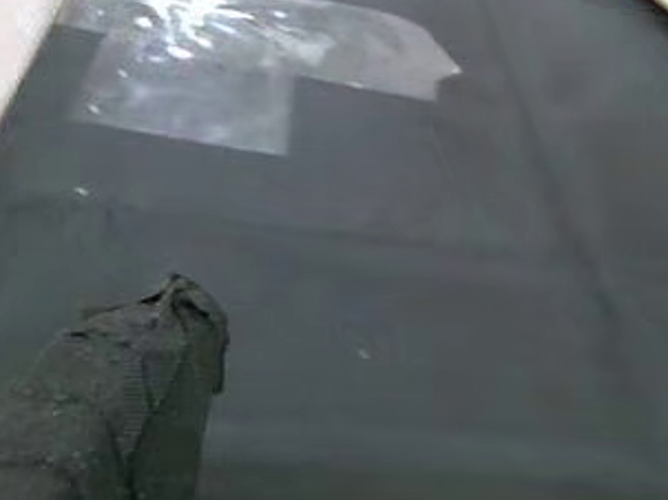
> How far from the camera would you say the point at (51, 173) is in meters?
0.204 m.
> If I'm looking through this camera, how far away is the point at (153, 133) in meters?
0.222 m.
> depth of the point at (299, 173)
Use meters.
0.216 m.
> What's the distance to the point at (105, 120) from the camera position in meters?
0.231 m.
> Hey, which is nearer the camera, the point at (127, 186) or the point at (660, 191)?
The point at (127, 186).
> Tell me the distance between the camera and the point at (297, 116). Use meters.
0.231 m.
